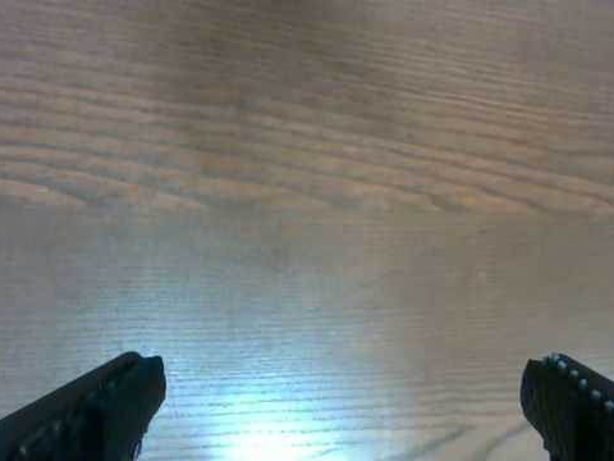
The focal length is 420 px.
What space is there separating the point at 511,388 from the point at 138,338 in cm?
29.8

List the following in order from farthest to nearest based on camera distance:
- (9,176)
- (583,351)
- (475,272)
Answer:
(583,351), (475,272), (9,176)

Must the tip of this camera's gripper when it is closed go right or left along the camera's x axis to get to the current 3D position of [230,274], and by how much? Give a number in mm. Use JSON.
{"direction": "left", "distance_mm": 60}

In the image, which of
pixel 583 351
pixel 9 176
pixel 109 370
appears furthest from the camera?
pixel 583 351

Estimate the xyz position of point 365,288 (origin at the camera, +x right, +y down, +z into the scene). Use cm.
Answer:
(4.4, 4.4, 31.3)

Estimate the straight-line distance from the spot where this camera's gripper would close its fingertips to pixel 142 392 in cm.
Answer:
4.7

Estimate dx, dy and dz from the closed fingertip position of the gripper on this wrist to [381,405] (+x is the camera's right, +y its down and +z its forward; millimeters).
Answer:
(51, 102, 224)

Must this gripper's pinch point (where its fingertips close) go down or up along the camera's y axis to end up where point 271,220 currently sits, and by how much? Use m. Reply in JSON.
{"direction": "up", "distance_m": 0.041}

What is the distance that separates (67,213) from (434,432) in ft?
1.02

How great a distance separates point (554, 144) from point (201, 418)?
1.168ft

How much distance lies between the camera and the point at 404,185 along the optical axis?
31.6 centimetres

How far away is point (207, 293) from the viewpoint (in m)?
0.29

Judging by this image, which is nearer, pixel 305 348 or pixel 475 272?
pixel 305 348

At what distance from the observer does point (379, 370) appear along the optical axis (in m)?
0.32

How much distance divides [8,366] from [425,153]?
1.030ft

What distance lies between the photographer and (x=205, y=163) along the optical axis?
28.7 cm

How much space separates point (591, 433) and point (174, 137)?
0.27m

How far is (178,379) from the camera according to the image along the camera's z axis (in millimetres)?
289

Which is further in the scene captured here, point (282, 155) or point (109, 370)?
point (282, 155)

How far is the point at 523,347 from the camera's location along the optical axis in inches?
13.48

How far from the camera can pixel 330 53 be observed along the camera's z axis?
301 millimetres

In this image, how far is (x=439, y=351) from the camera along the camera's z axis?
0.33m

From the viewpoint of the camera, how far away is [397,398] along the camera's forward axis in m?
0.32

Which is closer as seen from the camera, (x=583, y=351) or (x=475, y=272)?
(x=475, y=272)

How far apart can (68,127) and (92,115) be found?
0.62 inches

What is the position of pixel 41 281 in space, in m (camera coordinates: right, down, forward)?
(-0.163, 0.031, 0.271)

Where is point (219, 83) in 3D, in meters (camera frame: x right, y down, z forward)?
(-0.059, -0.099, 0.287)
